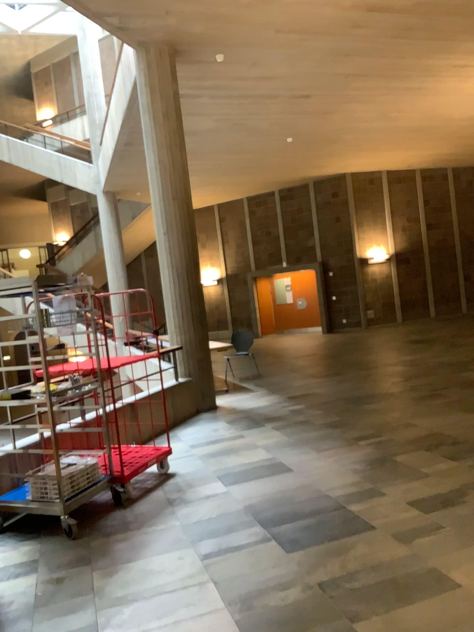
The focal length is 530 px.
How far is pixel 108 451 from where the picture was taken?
4.36 m

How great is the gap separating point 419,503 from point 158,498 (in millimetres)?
1890

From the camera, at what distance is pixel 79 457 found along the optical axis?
4.16 metres

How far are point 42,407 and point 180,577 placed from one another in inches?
77.8

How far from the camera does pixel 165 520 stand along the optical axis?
3.60m

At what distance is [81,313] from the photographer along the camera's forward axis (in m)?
4.14

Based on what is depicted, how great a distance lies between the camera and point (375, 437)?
485cm

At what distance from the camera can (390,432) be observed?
4930mm

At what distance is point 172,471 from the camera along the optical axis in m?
4.62

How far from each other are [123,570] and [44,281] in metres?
2.24

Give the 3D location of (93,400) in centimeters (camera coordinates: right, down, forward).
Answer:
(-117, 70, 430)

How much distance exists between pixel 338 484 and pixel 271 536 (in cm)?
89

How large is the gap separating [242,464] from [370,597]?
2.21 m

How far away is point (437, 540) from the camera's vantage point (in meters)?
2.92

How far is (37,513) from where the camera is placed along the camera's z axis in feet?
12.0

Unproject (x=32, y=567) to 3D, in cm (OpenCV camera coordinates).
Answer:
(-124, 152, 318)

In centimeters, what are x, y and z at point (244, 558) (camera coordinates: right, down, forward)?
(4, 136, 296)
